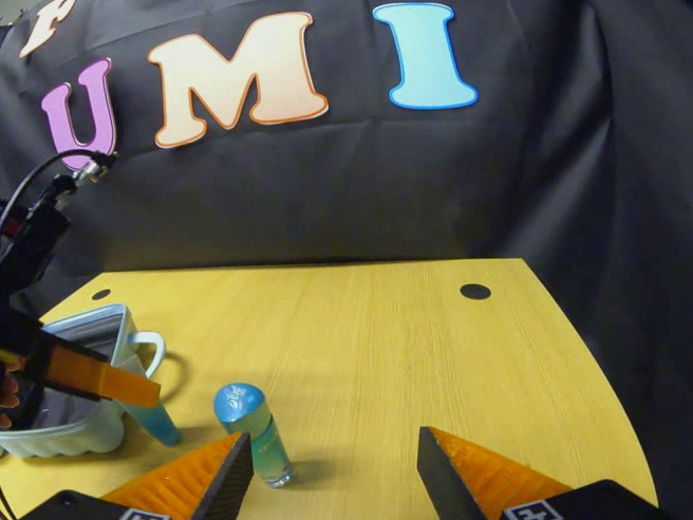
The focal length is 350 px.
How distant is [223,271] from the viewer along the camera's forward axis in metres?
0.732

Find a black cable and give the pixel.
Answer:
[10, 205]

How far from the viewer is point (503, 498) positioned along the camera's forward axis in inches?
2.90

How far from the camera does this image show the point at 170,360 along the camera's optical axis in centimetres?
44.5

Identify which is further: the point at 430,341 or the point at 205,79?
the point at 205,79

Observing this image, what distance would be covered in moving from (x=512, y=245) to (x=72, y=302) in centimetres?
107.2

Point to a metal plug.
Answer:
[91, 172]

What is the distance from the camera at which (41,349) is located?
0.151 m

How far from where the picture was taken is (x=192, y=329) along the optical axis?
522 mm

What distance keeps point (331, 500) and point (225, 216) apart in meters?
0.622

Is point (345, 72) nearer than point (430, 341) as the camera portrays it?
No

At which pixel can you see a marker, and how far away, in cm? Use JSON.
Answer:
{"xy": [532, 516], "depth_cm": 5.5}

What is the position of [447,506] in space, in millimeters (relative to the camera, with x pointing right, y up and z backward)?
(40, -101, -89)

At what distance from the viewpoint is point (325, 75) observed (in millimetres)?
562

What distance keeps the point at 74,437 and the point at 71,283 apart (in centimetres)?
78.6

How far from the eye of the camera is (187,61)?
53.9 cm

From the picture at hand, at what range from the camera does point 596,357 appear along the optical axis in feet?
2.338

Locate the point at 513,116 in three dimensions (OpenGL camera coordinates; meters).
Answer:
(0.338, 0.336, -0.568)

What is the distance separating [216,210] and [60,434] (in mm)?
568

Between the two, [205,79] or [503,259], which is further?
[503,259]
